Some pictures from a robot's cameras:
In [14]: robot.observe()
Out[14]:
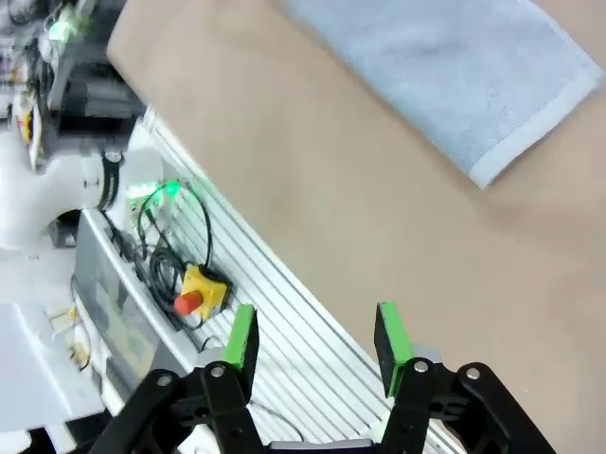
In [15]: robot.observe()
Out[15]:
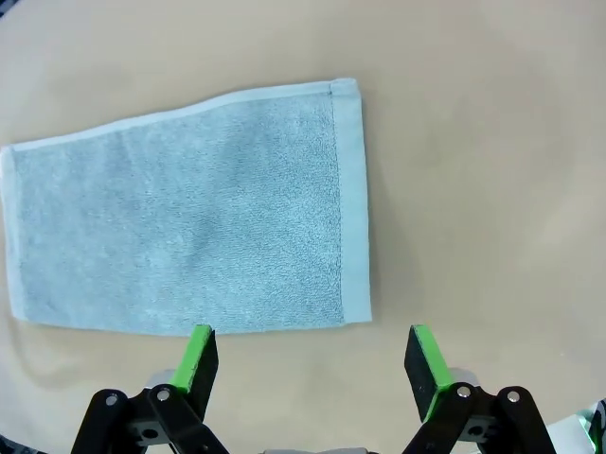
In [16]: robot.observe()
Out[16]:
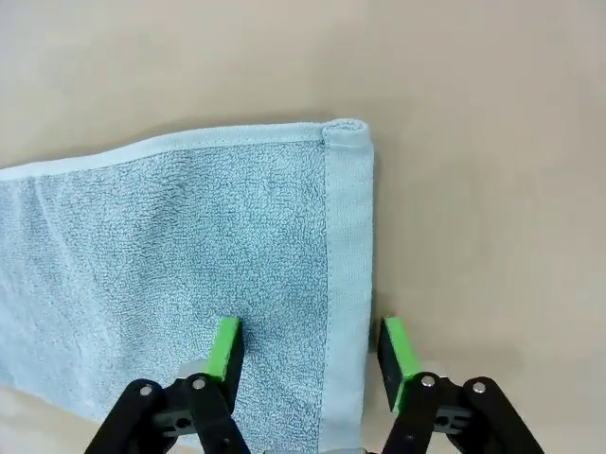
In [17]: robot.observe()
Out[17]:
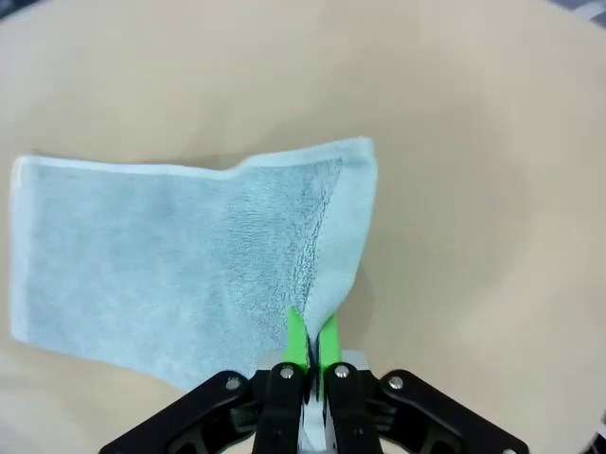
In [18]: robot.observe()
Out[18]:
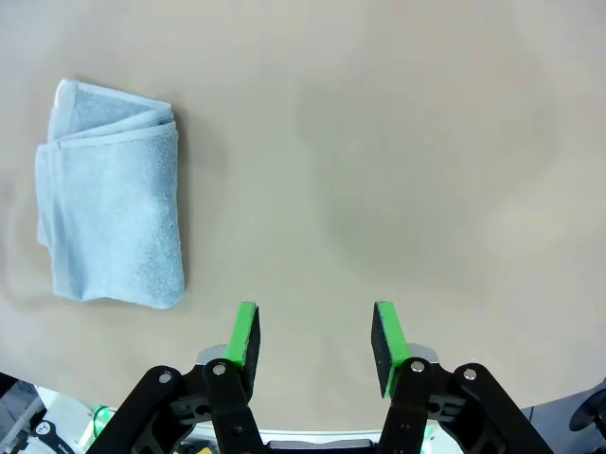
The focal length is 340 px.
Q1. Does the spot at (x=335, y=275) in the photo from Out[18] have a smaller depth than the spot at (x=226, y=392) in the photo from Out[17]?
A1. No

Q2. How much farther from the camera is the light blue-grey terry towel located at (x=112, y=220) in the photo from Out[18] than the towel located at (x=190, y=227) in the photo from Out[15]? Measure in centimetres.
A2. 5.4 cm

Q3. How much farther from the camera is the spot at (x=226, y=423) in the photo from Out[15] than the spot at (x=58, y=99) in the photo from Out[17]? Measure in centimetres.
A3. 6.1 cm

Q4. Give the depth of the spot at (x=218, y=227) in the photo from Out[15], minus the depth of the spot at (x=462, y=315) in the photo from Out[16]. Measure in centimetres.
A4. 10.1 cm

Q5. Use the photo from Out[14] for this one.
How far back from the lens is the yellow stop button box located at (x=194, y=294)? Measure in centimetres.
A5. ~59.1 cm

